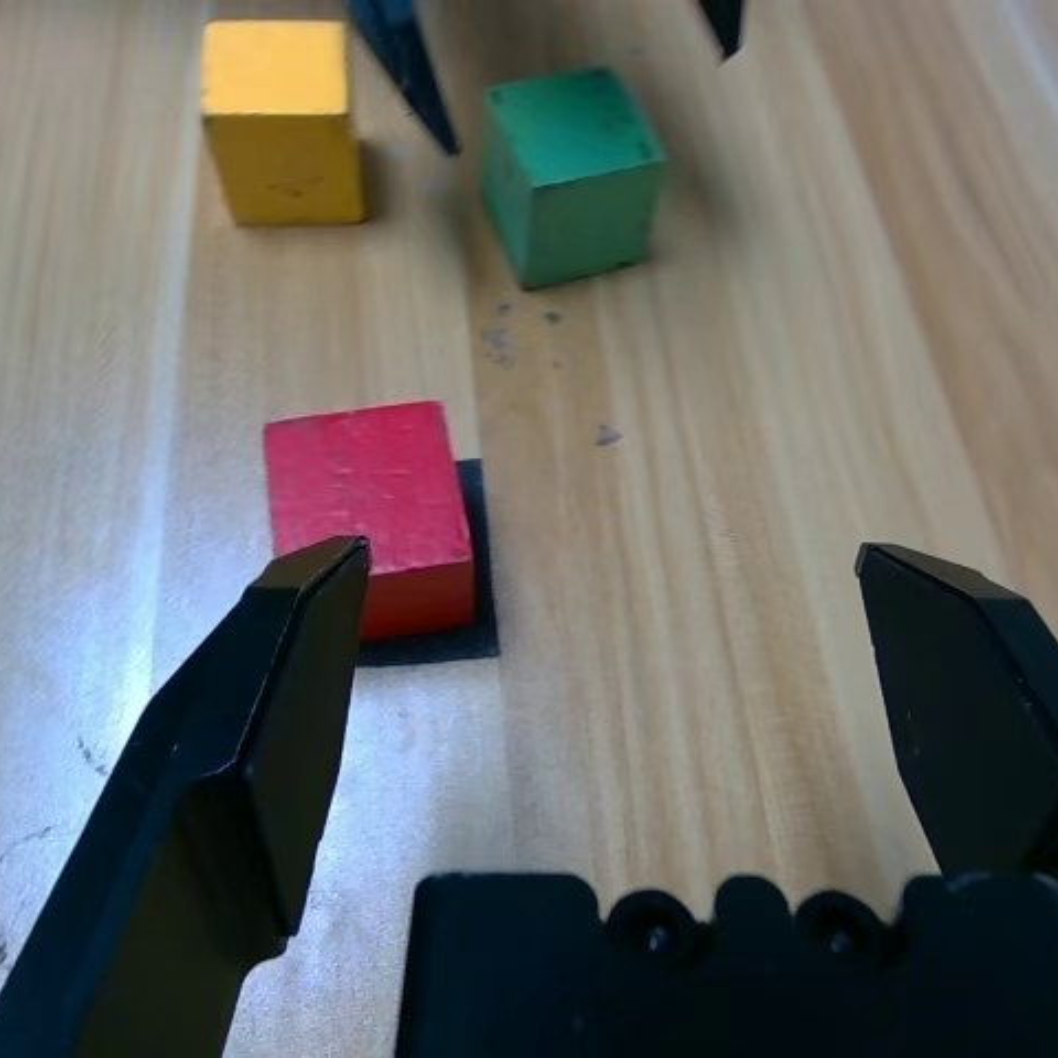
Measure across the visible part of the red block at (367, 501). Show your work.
Actual size ≈ 5.1 cm
Opposite edges: (355, 411), (386, 638)
Size in the image = √((386 - 355)² + (638 - 411)²) = 229 px
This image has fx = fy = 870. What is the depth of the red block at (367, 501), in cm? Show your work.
Depth = focal length · actual size / size in the image = 870 · 5.1 / 229 = 19.4 cm
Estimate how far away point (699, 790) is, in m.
0.193
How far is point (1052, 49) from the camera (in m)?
0.316
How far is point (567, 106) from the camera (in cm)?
23.5
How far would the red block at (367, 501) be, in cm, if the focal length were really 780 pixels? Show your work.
Depth = focal length · actual size / size in the image = 780 · 5.1 / 229 = 17.4 cm
